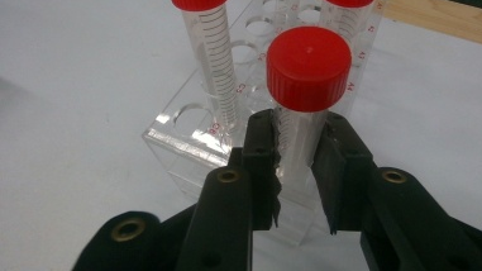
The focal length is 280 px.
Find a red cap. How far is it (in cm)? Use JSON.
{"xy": [308, 57], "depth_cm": 5.4}
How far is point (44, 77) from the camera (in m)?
0.23
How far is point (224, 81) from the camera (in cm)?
11.2
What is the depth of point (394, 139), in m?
0.20
